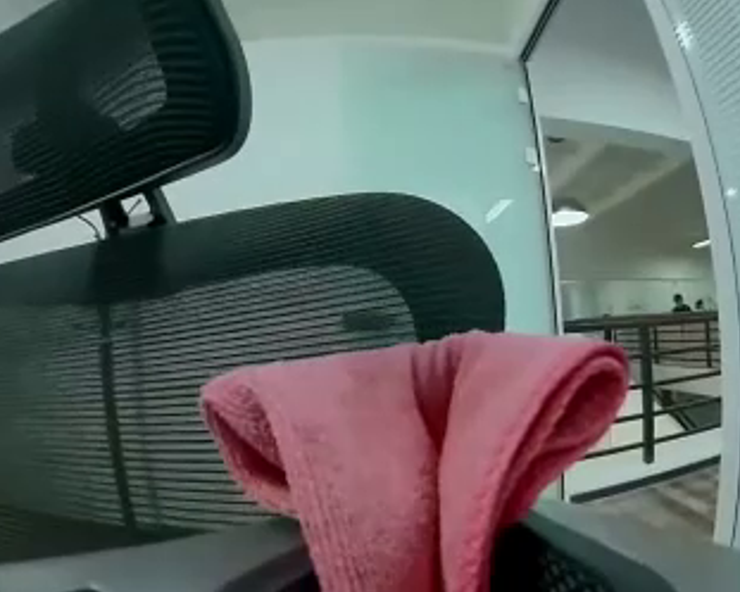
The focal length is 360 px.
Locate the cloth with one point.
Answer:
(403, 528)

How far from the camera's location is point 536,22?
51.60 inches

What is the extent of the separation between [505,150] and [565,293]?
712 mm

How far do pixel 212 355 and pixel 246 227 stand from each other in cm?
7.4

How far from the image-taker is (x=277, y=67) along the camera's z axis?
1.668 metres

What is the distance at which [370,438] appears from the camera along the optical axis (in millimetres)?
82

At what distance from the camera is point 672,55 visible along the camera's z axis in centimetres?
58.3

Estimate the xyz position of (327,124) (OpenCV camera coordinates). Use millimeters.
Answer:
(-212, -772, 1586)

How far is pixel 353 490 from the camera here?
7.3cm

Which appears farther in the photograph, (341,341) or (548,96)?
(548,96)

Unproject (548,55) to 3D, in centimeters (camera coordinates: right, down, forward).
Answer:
(83.4, -124.6, 148.8)

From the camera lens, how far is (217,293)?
203mm

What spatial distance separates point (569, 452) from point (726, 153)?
0.857m

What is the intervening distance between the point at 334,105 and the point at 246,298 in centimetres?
165.8

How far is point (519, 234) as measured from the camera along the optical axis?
1.456 meters

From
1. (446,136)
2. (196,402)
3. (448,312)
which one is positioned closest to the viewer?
(448,312)

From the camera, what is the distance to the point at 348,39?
1.670 metres

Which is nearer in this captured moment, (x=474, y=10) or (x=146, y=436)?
(x=146, y=436)
